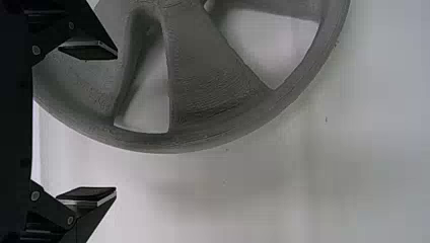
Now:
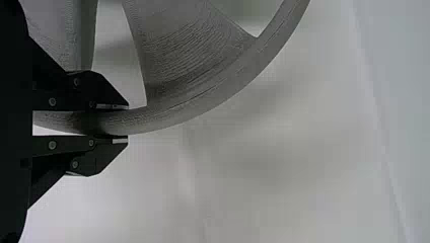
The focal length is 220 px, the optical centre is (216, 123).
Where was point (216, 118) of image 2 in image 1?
[351, 179]
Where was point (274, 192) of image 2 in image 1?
out of view
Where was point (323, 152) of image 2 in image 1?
out of view
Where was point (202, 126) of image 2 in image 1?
[329, 185]
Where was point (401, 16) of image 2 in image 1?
out of view
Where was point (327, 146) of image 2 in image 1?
out of view
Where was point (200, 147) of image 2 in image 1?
[322, 213]
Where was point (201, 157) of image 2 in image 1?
[321, 226]
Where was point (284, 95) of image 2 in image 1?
out of view
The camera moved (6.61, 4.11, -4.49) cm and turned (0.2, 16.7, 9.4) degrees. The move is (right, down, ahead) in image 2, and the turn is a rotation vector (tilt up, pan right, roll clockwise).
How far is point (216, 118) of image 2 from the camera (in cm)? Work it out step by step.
Same point in image 1: (351, 179)
Lens distortion: small
Without the rotation = (351, 179) rotated by (-0.2, -16.7, -9.4) degrees = (281, 158)
Shift in x = 281 - 216 = 65 px
Pixels from centre = 281 - 216 = 65 px
Depth = (focal length * move right - pixels from centre * move ahead) / shift = (220 * 6.61 - 65 * (-4.49)) / 65 = (1454.2 - (-291.85)) / 65 = 1746.05 / 65 = 26.9 cm
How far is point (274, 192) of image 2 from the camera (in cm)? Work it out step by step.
Same point in image 1: out of view, so can't triangulate
Depth by eye ≈ 27.6 cm
